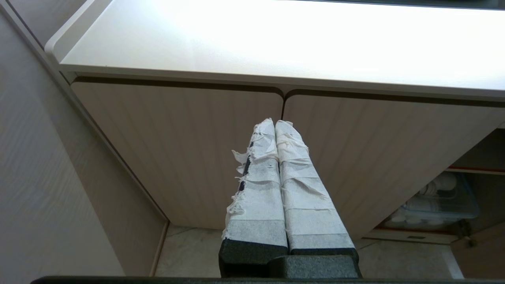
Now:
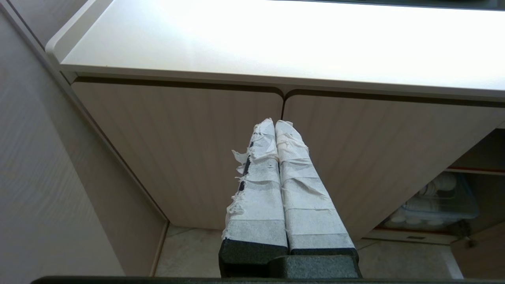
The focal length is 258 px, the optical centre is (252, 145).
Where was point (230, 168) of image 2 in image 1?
[230, 168]
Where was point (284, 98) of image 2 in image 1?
[284, 98]
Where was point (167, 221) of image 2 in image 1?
[167, 221]
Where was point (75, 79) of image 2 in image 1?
[75, 79]
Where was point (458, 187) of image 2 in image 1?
[459, 187]
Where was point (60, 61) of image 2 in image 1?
[60, 61]
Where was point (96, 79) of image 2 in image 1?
[96, 79]
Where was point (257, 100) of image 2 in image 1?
[257, 100]
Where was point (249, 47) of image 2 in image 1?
[249, 47]
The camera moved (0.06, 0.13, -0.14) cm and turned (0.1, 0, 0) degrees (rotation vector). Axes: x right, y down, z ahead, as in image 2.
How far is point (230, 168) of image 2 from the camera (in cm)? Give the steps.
Same point in image 1: (230, 168)
Lens distortion: small
Corrected for the turn = (230, 168) rotated by (-0.1, 0, 0) degrees = (230, 168)
Shift in x = 230 − 230 = 0 px, too small to triangulate
Depth by eye ≈ 71.4 cm
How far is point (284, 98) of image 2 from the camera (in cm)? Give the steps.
Same point in image 1: (284, 98)
Lens distortion: small
Corrected for the turn = (284, 98) rotated by (-0.1, 0, 0) degrees = (284, 98)
Shift in x = 284 − 284 = 0 px, too small to triangulate
Depth by eye ≈ 48.8 cm
